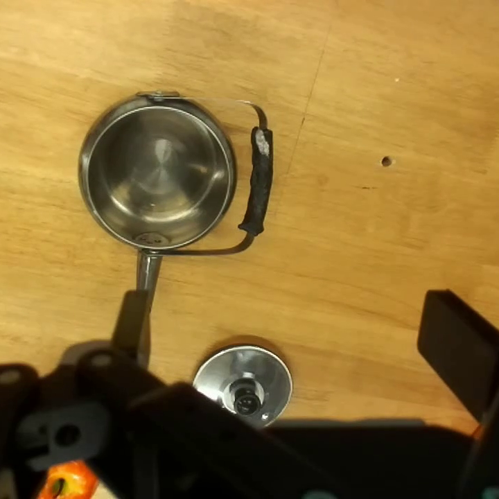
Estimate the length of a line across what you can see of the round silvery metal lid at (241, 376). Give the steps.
Physical span ≈ 8.9 cm
Edge pixels: (211, 357), (287, 405)
Apparent span = √((287 − 211)² + (405 − 357)²) = 90 px
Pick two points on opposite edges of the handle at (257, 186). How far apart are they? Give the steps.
Physical span ≈ 7.8 cm
Edge pixels: (251, 235), (265, 128)
Apparent span = √((265 − 251)² + (235 − 128)²) = 108 px
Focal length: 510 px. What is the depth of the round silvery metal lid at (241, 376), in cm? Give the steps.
Distance from the camera = focal length × physical span / apparent span = 510 × 8.9 / 90 = 50.4 cm
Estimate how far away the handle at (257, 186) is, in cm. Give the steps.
Distance from the camera = focal length × physical span / apparent span = 510 × 7.8 / 108 = 36.8 cm
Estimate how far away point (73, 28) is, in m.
0.37
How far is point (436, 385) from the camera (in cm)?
49.9
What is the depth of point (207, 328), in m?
0.47
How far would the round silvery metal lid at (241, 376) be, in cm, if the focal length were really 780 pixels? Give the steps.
Distance from the camera = focal length × physical span / apparent span = 780 × 8.9 / 90 = 77.1 cm
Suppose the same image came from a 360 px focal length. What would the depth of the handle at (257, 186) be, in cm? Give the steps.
Distance from the camera = focal length × physical span / apparent span = 360 × 7.8 / 108 = 26.0 cm
